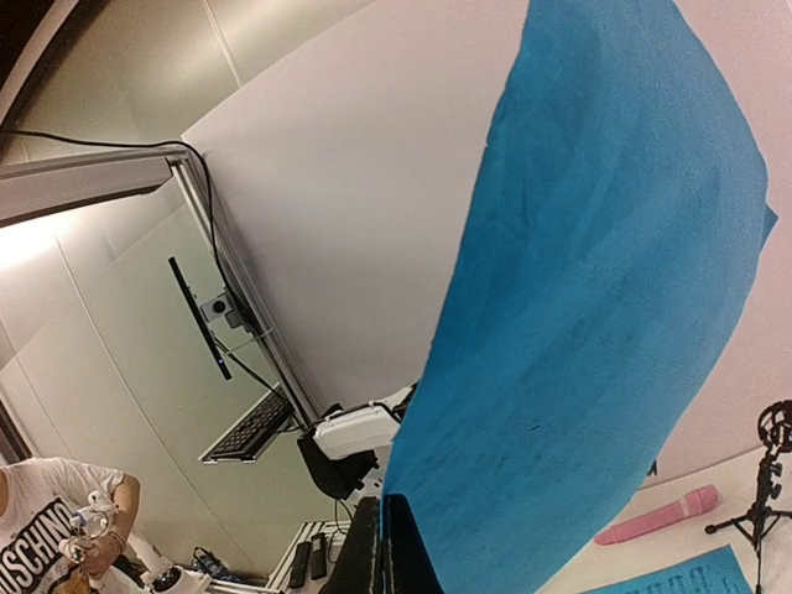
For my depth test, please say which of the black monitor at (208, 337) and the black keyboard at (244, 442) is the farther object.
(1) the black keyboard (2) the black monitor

1

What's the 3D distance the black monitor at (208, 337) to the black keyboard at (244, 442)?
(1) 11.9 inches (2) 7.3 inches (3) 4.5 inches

1

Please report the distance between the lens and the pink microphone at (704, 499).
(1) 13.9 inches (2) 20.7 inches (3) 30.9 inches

2

